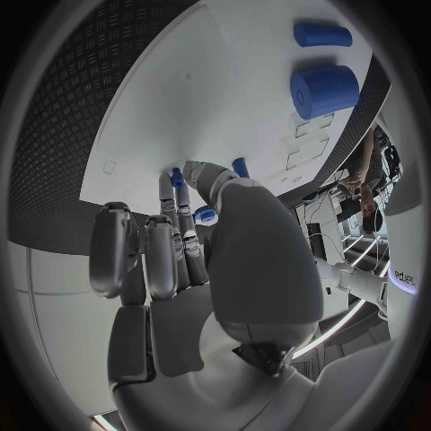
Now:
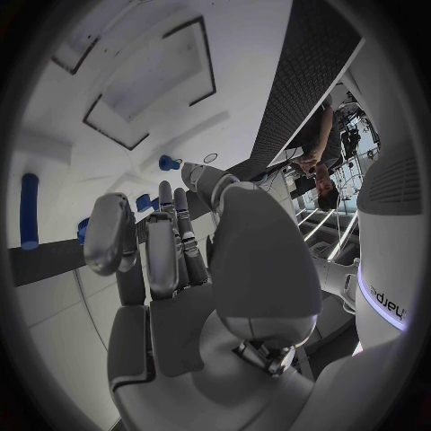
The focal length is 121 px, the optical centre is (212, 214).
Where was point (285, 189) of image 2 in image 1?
[331, 211]
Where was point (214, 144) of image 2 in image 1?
[301, 169]
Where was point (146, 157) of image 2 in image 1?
[274, 171]
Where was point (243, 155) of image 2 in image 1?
[310, 177]
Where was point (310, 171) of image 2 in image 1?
[355, 193]
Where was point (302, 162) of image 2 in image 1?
[348, 183]
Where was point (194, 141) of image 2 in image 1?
[295, 167]
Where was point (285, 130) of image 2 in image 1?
[337, 160]
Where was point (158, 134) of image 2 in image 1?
[288, 161]
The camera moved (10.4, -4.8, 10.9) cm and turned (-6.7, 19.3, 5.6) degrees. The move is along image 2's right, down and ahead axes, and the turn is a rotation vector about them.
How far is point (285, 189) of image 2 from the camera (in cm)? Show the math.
Match in image 1: (331, 211)
Lens distortion: too large to triangulate
Estimated depth ≈ 127.0 cm
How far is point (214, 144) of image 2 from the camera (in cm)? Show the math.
Match in image 1: (301, 169)
Lens distortion: too large to triangulate
Estimated depth ≈ 14.8 cm
